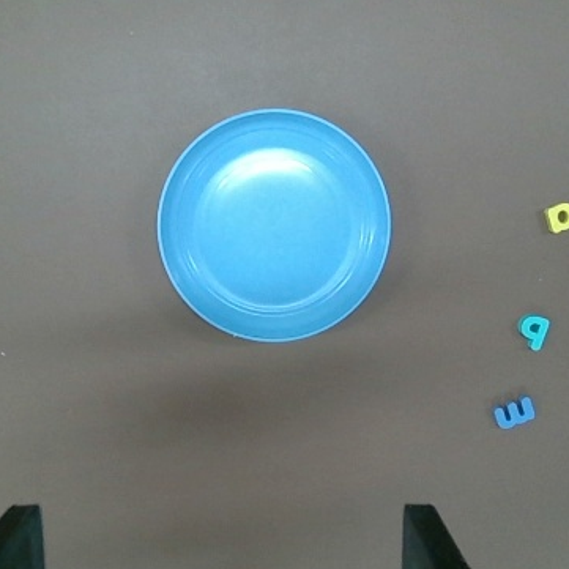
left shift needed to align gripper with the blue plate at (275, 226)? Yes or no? no
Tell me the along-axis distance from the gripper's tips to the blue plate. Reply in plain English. Moving straight along its axis, the tool tip reaches the level of the blue plate after 380 mm.
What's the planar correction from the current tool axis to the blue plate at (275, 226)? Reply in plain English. To center the blue plate at (275, 226) on the tool axis, the gripper moves 20 mm right and 83 mm up.
